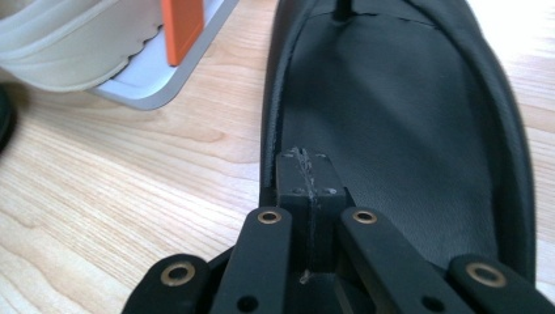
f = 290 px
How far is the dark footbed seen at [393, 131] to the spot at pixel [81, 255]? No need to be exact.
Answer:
0.18 m
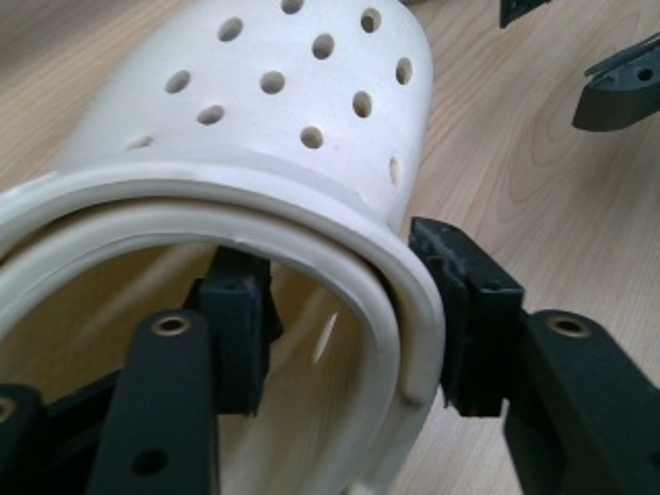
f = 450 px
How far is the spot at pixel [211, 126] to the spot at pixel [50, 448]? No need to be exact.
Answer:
0.06 m
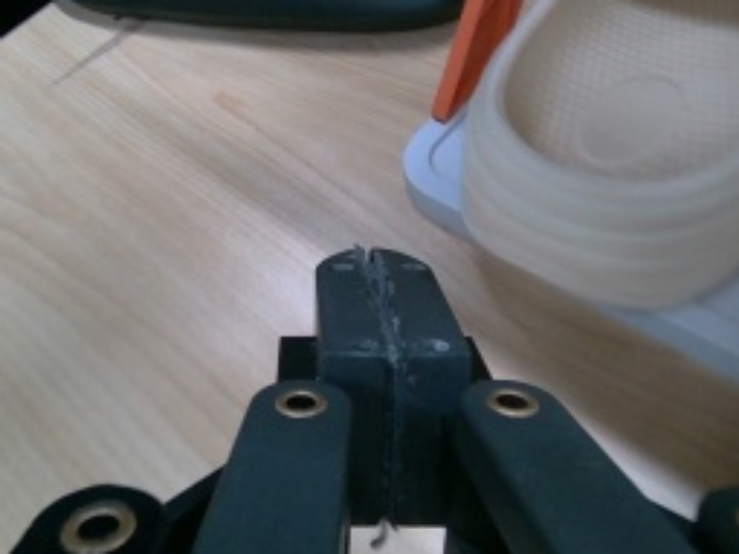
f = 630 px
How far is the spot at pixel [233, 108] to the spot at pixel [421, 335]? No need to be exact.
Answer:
0.23 m
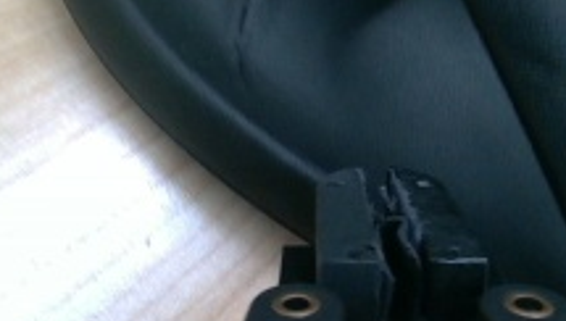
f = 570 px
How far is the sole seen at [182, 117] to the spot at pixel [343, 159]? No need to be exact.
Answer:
0.04 m
